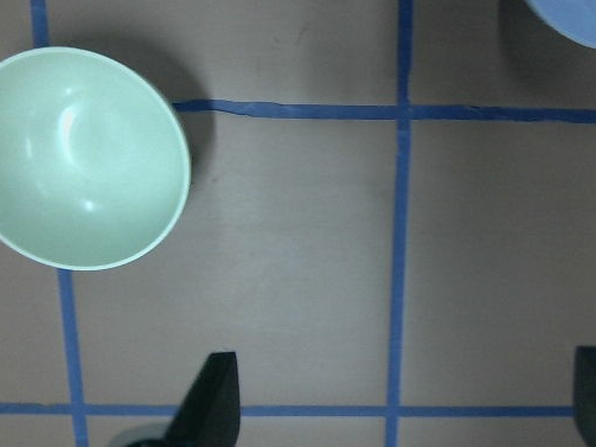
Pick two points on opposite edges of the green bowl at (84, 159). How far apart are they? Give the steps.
True size ≈ 13.2 cm
Edge pixels: (84, 51), (84, 269)
Size in the image = 269 - 51 = 218 px
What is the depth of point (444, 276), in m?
0.414
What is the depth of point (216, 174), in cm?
38.8
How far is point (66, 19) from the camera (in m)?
0.360
